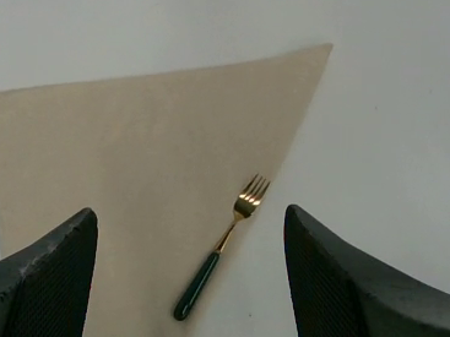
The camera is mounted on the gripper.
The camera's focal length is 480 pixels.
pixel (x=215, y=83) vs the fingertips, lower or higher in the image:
Higher.
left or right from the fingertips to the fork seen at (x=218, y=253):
Right.
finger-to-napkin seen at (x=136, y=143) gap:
444 mm.
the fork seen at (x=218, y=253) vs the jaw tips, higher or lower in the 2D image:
Lower.
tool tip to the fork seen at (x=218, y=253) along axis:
176 mm.
